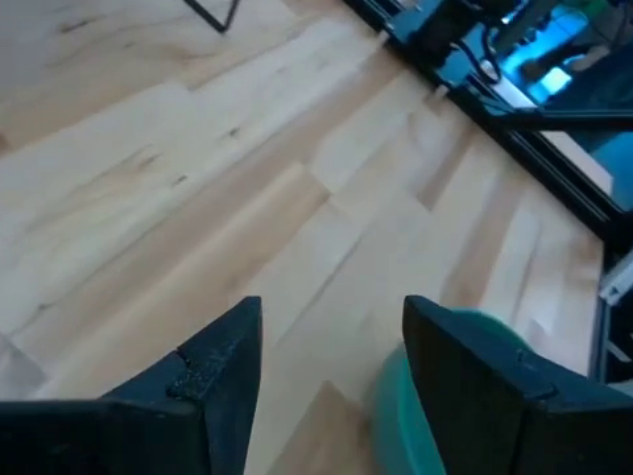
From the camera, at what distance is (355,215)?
40.7 cm

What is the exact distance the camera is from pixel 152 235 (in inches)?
11.80

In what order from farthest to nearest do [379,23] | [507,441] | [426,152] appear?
1. [379,23]
2. [426,152]
3. [507,441]

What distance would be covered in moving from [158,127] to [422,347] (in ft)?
1.054

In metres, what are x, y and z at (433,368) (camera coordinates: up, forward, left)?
(-0.027, 0.089, -0.024)

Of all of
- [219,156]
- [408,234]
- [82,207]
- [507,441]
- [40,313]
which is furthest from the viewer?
[408,234]

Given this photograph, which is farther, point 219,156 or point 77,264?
point 219,156

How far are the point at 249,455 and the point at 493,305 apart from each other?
0.943 feet

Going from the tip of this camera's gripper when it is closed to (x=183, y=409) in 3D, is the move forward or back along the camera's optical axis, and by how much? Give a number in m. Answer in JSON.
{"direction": "back", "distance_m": 0.056}

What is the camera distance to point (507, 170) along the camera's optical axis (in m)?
0.584

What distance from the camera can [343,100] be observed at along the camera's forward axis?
1.612 feet

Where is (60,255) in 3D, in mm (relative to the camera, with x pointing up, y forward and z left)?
(-11, 263, 164)

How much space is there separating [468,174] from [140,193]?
15.37 inches

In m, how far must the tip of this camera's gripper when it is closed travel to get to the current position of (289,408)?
0.201

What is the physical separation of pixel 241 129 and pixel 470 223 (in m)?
0.270

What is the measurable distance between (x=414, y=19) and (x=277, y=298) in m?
0.488

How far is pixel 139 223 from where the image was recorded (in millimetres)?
300

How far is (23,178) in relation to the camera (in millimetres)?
276

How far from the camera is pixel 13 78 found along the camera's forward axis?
0.309 meters

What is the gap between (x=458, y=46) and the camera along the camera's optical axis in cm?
57.6

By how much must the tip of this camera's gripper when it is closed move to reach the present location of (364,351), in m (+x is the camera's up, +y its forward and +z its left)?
(-0.069, 0.226, -0.033)

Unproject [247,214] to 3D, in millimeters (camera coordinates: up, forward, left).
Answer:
(19, 349, 57)

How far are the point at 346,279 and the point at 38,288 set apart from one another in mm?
225

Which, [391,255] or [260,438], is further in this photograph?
[391,255]

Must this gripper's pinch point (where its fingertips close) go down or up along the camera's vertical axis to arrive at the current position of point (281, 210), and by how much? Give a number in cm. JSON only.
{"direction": "up", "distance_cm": 4.4}

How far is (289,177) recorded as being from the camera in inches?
15.43

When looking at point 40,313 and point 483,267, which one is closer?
point 40,313
